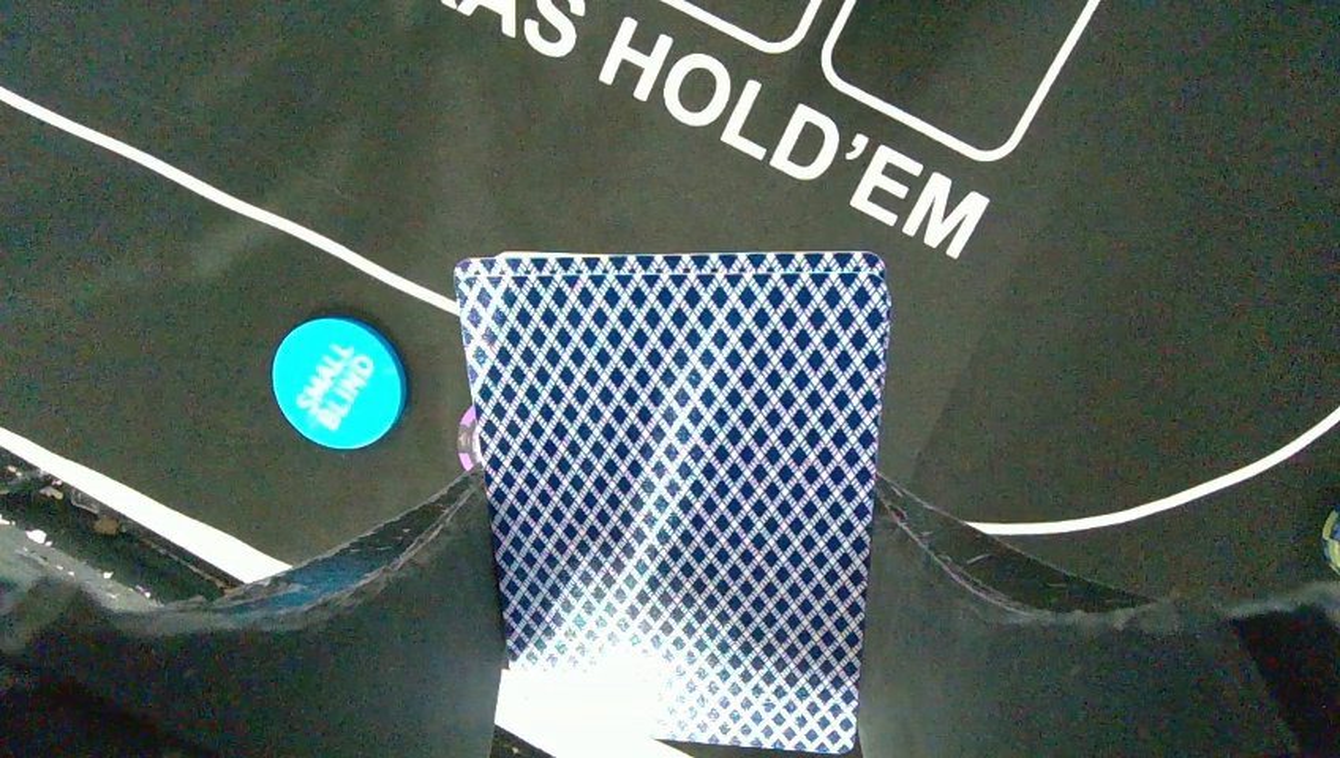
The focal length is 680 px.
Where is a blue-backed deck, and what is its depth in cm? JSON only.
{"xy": [680, 348], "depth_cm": 10.3}
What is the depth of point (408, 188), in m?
0.241
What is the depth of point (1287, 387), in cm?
23.3
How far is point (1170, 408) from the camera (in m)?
0.238
